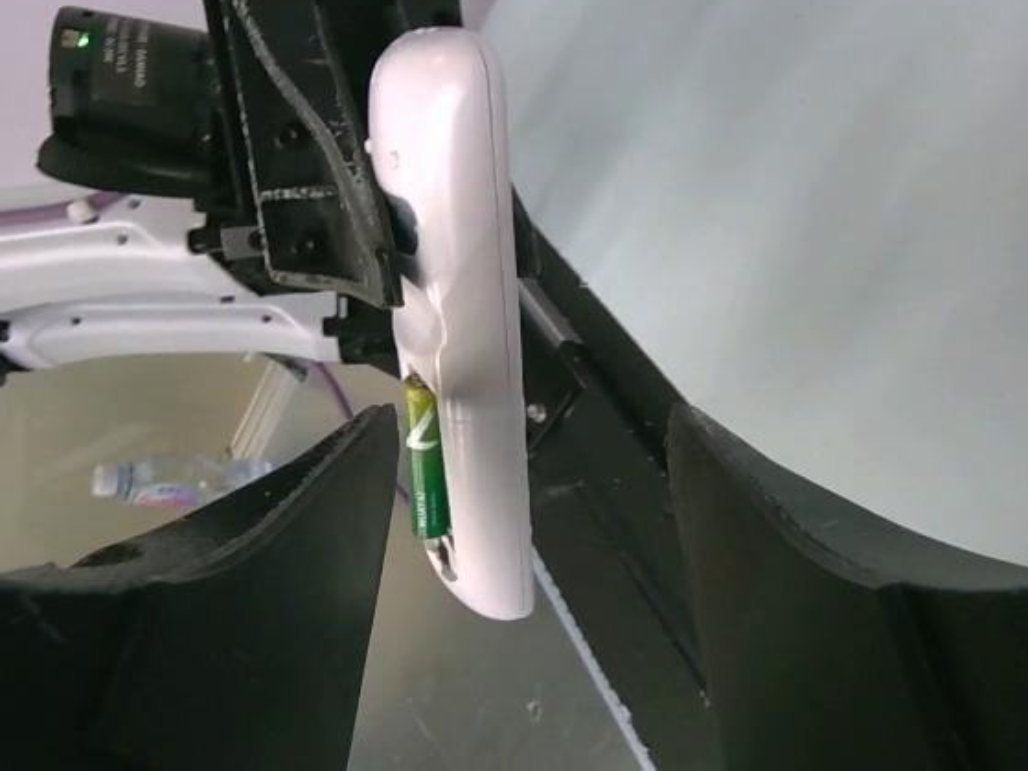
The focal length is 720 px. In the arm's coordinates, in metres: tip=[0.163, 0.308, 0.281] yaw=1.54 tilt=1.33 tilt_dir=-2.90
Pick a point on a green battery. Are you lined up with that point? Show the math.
Green battery: at (429, 486)
Going straight down, the gripper lands at: (977, 497)
Offset right in the image ≈ -0.043 m
Offset up in the image ≈ -0.011 m
Image right, in the arm's axes = (cos(yaw), sin(yaw)) = (cos(1.54), sin(1.54)) = (0.031, 1.000)
Image up, in the arm's axes = (-sin(yaw), cos(yaw)) = (-1.000, 0.031)
Move = offset right × image right + offset up × image up = -0.043 × (0.031, 1.000) + (-0.011) × (-1.000, 0.031) = (0.010, -0.043) m
New position = tip + move = (0.163, 0.308) + (0.010, -0.043) = (0.173, 0.265) m
Distance to move = √(0.010² + (-0.043)²) = 0.044 m
Lined up (within 0.02 m)? 0.044 ≥ 0.02, so no
